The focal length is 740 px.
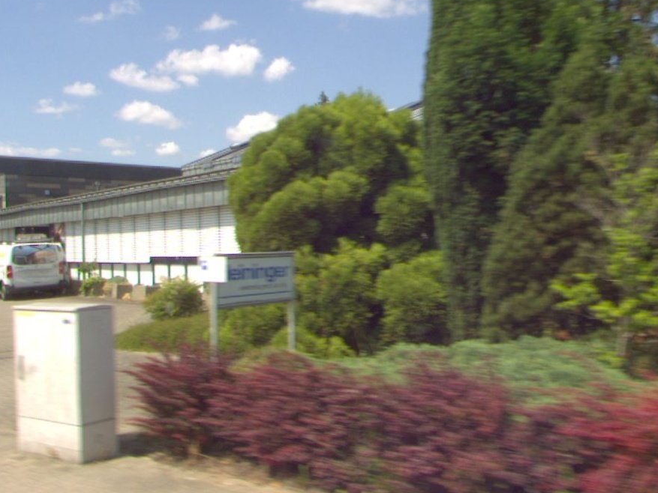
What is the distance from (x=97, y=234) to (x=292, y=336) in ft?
64.2

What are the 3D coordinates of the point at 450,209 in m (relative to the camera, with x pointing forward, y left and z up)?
(8.06, -1.36, 0.39)

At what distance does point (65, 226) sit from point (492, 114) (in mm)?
24053

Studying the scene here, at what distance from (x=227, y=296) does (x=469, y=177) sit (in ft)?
9.73

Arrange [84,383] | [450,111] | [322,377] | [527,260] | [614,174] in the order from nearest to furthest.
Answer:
[322,377]
[84,383]
[614,174]
[527,260]
[450,111]

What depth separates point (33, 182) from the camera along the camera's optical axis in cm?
5411

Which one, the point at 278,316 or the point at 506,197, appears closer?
the point at 506,197

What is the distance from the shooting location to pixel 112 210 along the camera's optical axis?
2491 cm

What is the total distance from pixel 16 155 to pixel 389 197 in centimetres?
5633

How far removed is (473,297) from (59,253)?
21322 millimetres

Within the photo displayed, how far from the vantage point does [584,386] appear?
220 inches

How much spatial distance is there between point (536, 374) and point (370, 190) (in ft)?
16.3

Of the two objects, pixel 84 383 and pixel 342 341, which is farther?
pixel 342 341

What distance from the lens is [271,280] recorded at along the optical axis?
728 cm

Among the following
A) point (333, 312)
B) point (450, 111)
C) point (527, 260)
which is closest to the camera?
point (527, 260)

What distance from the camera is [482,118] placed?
7.85 meters

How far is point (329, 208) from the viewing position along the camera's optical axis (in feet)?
32.5

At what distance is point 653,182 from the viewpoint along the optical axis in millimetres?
5871

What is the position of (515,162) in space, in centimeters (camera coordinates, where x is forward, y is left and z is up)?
(783, -202, 87)

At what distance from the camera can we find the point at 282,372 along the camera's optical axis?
5243 millimetres

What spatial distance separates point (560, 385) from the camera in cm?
562

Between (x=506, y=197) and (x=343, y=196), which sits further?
(x=343, y=196)

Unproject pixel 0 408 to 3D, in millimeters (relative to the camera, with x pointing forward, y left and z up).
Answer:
(7827, 3327, -1595)
